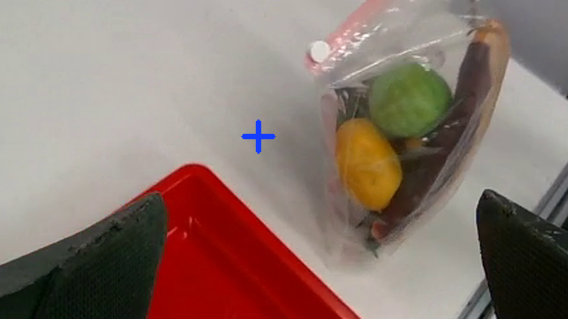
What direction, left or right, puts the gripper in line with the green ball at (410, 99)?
right
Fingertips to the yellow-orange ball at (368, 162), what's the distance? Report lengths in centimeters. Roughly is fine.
33
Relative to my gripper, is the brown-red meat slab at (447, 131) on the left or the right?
right
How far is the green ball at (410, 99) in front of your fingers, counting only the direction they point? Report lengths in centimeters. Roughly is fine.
23
